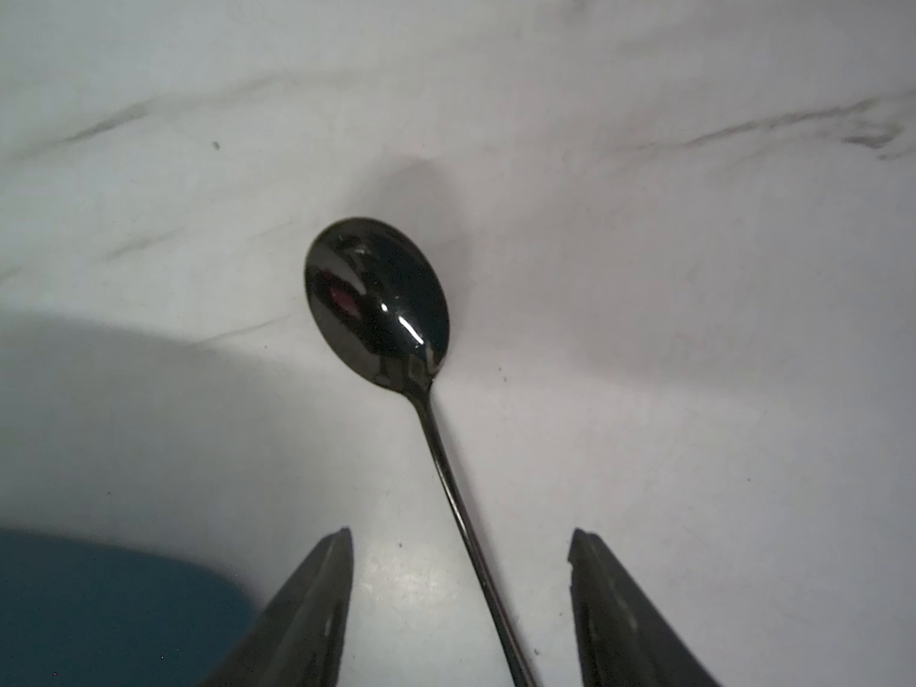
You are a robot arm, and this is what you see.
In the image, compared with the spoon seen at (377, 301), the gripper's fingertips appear lower.
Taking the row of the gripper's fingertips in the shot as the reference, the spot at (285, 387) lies above it.
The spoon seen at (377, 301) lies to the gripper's left.
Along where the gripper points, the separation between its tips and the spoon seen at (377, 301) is 3.5 centimetres.
